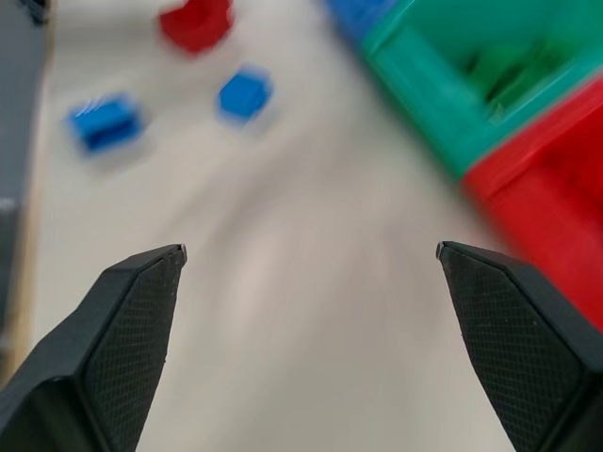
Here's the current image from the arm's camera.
<question>camera to the point at <580, 74> distance pls
(Unit: millimetres)</question>
<answer>Roughly 159 millimeters.</answer>
<question>how far away is the point at <255, 165> from the camera in this shot
(Unit: millimetres)</question>
<answer>Roughly 213 millimeters.</answer>
<question>Quick one: depth of the point at <177, 263>? (Unit: millimetres)</question>
<answer>Roughly 96 millimeters.</answer>
<question>Depth reading at the point at <50, 94>? (Unit: millimetres)</question>
<answer>Roughly 231 millimeters.</answer>
<question>Give me the depth of the point at <489, 268>. (Unit: millimetres)</question>
<answer>Roughly 78 millimeters.</answer>
<question>Range to the point at <522, 411>? (Unit: millimetres)</question>
<answer>Roughly 67 millimeters.</answer>
<question>Depth to the point at <311, 173>, please. (Unit: millimetres)</question>
<answer>Roughly 213 millimeters.</answer>
